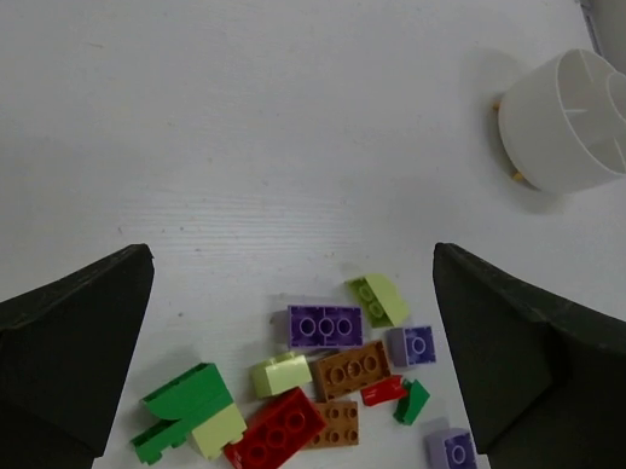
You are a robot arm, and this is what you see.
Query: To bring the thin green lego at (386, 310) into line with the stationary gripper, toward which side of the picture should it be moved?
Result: Left.
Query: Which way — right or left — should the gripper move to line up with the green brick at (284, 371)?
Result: Left.
